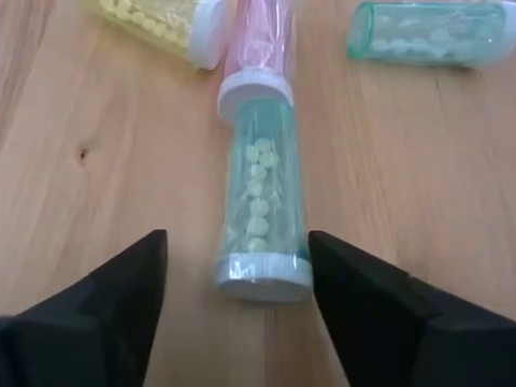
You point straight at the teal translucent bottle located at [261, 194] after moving 5 millimeters right and 20 millimeters up.
